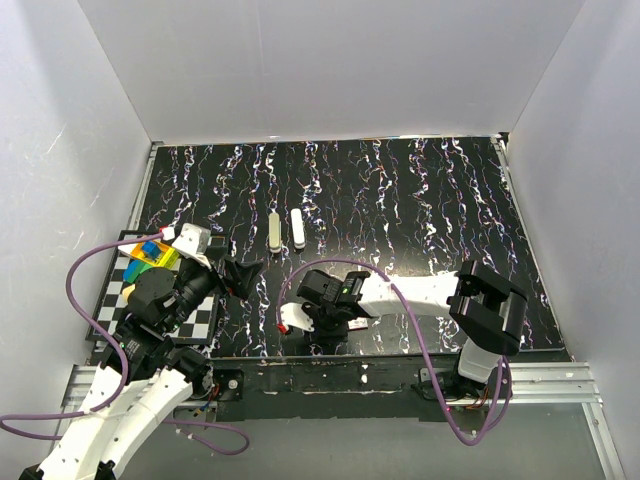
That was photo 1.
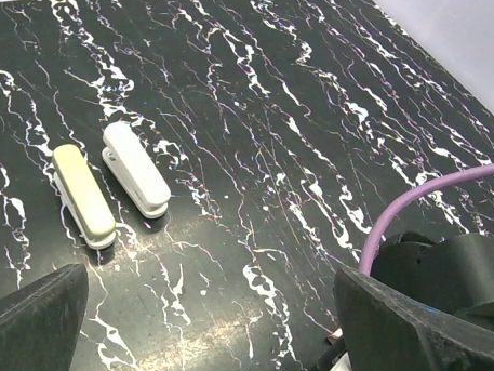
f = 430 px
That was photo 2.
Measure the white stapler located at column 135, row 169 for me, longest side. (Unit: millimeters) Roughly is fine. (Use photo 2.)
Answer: 110 mm
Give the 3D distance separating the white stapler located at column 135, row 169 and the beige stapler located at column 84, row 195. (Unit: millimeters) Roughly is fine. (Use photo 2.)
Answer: 61 mm
